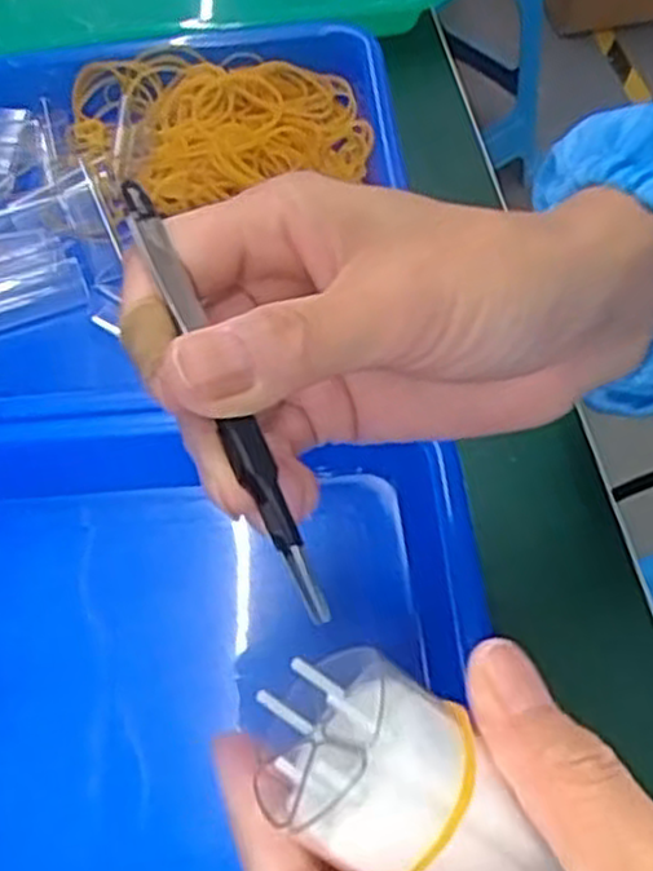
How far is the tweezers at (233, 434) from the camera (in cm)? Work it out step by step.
Edges: (121, 183), (325, 622)
True size across the line of sight ≈ 11.0 cm
Apparent size = √((325 - 121)² + (622 - 183)²) = 484 px
Focal length ≈ 920 px
Depth = focal length × true size / apparent size = 920 × 11.0 / 484 = 20.9 cm
